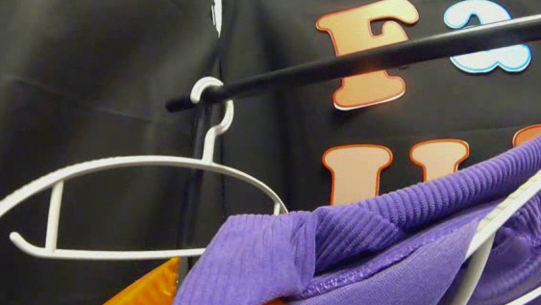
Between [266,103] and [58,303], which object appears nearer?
[58,303]

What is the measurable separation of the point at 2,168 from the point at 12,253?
0.127 metres

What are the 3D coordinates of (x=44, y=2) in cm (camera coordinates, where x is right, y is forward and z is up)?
(-32.9, 31.3, 25.1)

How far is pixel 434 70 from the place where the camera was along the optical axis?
1.921 ft

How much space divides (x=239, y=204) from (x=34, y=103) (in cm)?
52.5

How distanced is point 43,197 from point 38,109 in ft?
0.452

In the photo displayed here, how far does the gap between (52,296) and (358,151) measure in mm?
604

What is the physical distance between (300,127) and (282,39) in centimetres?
29.9

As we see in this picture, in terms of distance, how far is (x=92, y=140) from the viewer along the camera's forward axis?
408mm

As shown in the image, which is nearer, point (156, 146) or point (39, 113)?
point (39, 113)

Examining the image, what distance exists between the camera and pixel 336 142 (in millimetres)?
636

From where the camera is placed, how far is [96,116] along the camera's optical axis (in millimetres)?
419

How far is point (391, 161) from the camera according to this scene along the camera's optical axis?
57.7cm

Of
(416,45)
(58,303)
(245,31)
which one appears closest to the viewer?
(416,45)

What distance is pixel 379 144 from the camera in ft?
1.961

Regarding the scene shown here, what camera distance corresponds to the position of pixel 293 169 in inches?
27.03

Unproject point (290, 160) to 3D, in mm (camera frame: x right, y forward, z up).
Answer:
(46, 696, -20)

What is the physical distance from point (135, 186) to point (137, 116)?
143 millimetres

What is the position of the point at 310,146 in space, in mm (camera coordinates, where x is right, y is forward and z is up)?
(89, 668, 13)

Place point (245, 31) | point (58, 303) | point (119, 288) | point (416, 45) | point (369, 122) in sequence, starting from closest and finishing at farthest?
point (416, 45)
point (58, 303)
point (119, 288)
point (369, 122)
point (245, 31)

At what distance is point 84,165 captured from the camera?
0.166 m

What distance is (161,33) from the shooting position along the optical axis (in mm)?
608

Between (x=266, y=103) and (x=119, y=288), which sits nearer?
(x=119, y=288)
